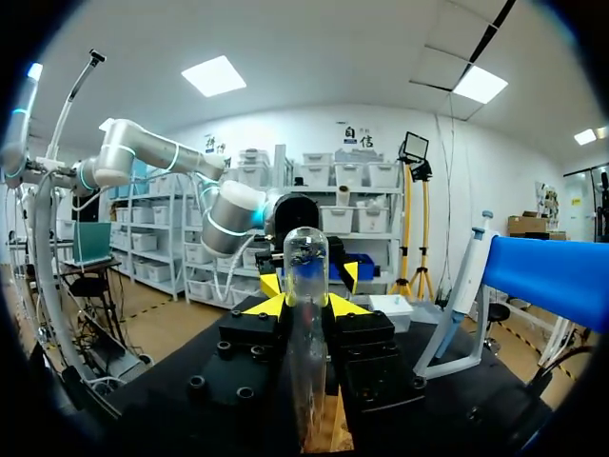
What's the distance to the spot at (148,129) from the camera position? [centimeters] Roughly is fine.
approximately 247 cm
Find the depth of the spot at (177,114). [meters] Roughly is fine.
approximately 2.27 m
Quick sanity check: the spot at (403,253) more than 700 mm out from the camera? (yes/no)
yes
